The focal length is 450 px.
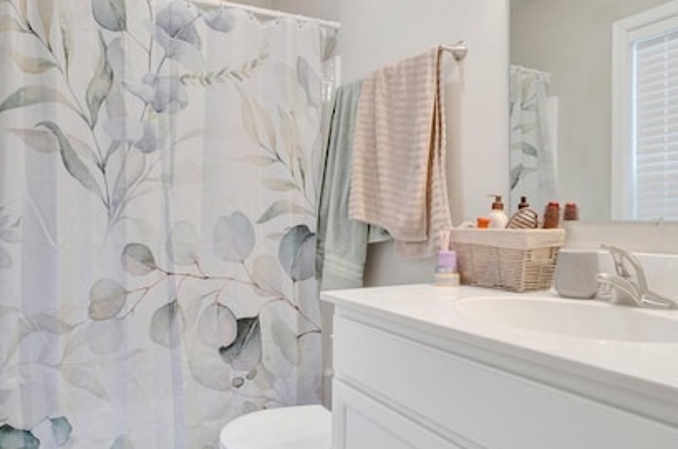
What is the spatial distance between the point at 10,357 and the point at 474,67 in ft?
5.77

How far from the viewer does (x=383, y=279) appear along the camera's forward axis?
5.84 ft

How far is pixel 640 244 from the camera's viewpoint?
1.10m

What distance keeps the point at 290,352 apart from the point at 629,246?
1.26 metres

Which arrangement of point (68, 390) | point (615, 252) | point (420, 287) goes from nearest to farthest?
point (615, 252) → point (420, 287) → point (68, 390)

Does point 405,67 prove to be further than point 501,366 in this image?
Yes

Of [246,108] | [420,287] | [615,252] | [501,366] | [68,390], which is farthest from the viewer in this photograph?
[246,108]

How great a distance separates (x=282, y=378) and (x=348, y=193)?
82 cm

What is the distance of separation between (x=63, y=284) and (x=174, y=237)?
0.41 meters

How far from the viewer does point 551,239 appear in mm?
1200

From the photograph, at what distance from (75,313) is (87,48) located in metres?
0.94

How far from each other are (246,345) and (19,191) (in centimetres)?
100

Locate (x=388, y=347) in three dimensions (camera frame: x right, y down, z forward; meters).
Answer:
(0.10, 0.25, 0.95)

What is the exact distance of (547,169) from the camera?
128 cm

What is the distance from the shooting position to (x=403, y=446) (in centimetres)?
90

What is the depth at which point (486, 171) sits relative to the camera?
1.41 meters

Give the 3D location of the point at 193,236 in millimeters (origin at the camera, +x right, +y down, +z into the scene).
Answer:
(-573, 44, 1704)

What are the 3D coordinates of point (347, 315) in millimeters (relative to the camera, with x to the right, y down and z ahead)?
(13, 213, 1070)

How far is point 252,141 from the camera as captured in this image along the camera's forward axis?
1809mm

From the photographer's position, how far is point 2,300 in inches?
54.1

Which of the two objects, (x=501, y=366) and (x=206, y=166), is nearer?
(x=501, y=366)

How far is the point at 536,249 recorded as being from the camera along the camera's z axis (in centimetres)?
118

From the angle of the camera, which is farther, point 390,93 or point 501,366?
point 390,93
